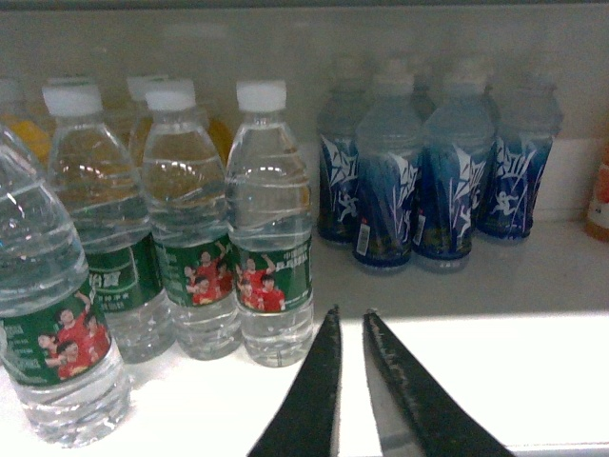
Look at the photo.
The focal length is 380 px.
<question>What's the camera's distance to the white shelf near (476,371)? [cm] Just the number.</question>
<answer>31.5</answer>
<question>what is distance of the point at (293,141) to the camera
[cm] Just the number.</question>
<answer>26.2</answer>
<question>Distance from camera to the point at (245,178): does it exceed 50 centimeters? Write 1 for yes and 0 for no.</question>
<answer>0</answer>
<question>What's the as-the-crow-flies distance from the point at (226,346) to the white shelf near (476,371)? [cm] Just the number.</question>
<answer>21.2</answer>
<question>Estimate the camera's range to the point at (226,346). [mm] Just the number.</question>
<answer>332</answer>
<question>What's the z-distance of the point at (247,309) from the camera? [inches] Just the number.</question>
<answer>11.6</answer>
